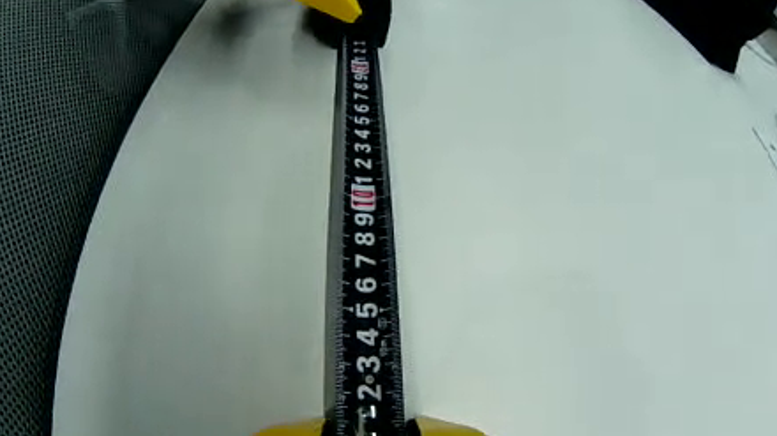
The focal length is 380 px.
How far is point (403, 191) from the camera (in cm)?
17.4
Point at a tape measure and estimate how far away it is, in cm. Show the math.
Location: (362, 233)
Endpoints: (331, 248), (392, 245)
Apparent span = √((392 - 331)² + (248 - 245)²) = 61 px
True span ≈ 2.5 cm
Depth = focal length × true span / apparent span = 380 × 2.5 / 61 = 15.6 cm
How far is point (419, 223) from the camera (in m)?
0.165
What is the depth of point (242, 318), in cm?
14.6
